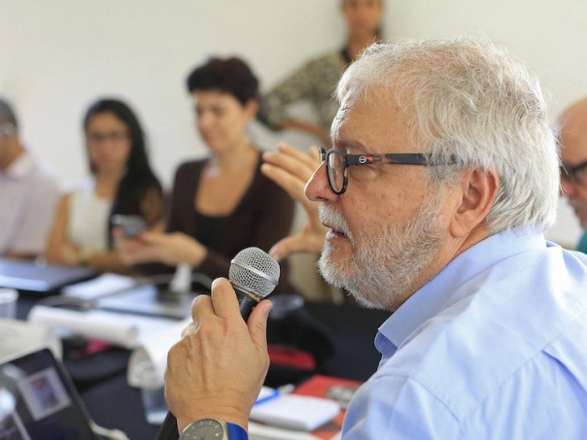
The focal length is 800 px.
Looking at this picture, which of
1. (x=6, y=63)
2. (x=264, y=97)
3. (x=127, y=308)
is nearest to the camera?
(x=127, y=308)

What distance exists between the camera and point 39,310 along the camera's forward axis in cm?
221

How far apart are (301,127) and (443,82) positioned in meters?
3.70

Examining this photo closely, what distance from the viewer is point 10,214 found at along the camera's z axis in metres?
3.92

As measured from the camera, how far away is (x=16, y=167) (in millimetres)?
3985

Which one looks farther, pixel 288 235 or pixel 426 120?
pixel 288 235

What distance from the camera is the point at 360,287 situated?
1145mm

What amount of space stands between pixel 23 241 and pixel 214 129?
144 cm

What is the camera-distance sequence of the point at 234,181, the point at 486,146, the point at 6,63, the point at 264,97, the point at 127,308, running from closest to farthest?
the point at 486,146 < the point at 127,308 < the point at 234,181 < the point at 264,97 < the point at 6,63

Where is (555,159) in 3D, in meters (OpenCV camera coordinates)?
(0.37, -0.09, 1.13)

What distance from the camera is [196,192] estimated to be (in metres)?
3.10

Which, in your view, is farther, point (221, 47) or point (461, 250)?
point (221, 47)

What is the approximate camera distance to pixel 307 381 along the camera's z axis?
177 cm

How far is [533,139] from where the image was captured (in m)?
1.08

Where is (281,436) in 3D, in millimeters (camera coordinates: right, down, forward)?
(-22, 385, 1414)

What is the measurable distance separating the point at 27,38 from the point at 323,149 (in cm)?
500

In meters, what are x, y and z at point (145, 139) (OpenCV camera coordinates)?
(-0.67, -0.37, 3.60)

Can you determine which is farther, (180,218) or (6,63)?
(6,63)

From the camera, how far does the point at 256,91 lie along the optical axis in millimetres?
3079

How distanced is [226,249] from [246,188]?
0.24 m

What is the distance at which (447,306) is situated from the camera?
102cm

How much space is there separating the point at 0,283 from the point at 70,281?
24 cm

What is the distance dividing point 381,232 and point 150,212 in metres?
2.49
